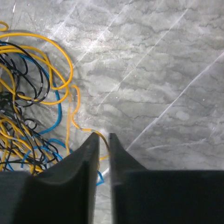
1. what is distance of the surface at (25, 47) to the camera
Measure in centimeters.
16.0 centimeters
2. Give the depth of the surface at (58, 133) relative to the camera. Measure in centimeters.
17.6 centimeters
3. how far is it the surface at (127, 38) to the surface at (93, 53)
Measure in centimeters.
2.8 centimeters
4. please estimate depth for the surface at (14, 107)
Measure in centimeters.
17.1 centimeters
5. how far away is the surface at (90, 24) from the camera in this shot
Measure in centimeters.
15.1 centimeters
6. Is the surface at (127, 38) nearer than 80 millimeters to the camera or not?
No
